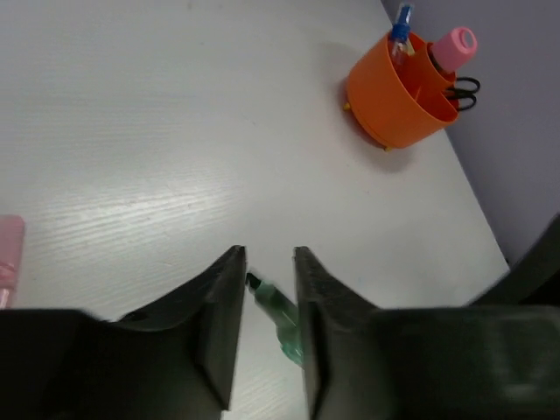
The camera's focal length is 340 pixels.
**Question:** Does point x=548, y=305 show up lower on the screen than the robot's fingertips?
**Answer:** Yes.

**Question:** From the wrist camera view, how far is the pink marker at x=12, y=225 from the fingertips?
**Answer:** 178 mm.

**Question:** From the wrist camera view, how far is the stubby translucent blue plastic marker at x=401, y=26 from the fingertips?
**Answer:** 393 mm.

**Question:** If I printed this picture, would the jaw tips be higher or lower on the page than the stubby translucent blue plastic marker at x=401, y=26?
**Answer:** Lower.

